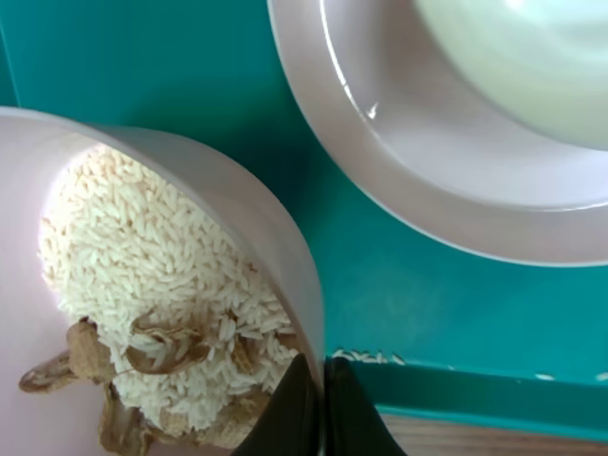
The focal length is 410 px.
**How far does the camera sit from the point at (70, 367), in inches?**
Roughly 5.8 in from the viewpoint.

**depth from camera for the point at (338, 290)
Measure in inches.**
I'd say 7.0 in.

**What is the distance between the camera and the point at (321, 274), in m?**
Estimated at 0.178 m.

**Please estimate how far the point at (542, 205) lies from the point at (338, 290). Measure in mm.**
About 86 mm apart.

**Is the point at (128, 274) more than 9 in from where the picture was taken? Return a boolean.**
False

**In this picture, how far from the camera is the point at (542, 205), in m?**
Maybe 0.142 m.

